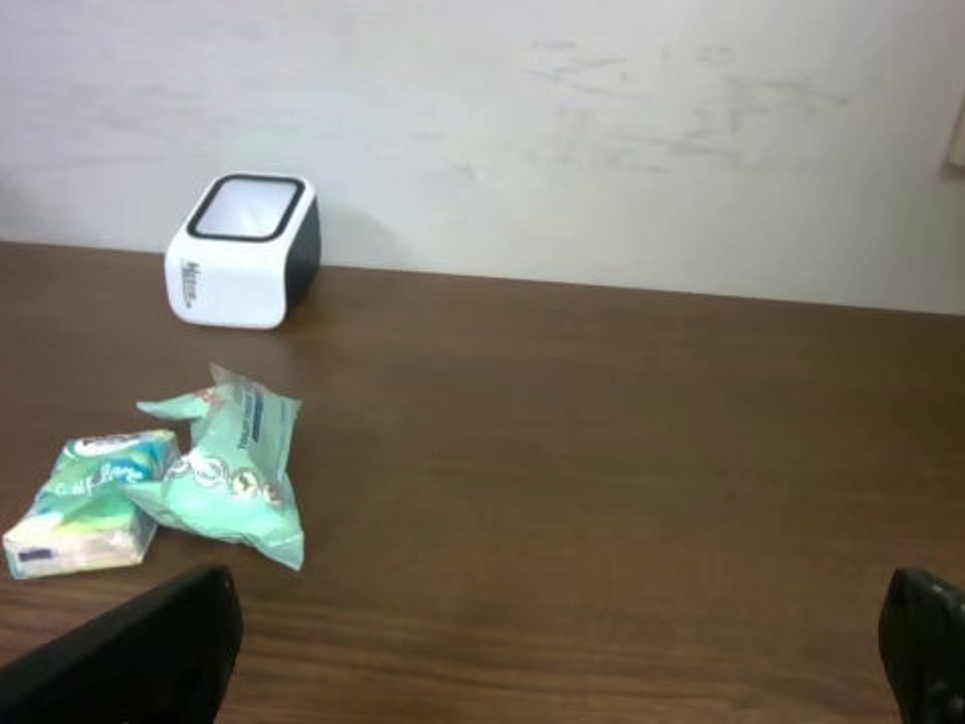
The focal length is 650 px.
What lateral correction lines the TCP up with the green packet located at (222, 495) in cm? Roughly is fine.
15 cm left

